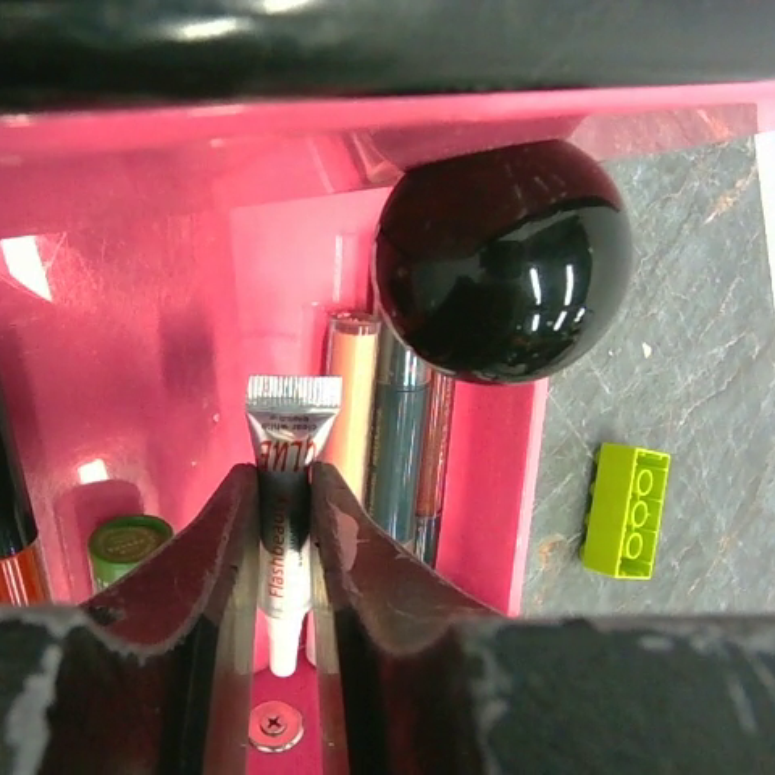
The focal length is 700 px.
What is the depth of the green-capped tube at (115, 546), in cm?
14.9
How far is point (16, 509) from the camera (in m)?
0.136
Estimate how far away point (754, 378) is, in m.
0.446
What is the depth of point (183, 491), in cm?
17.1
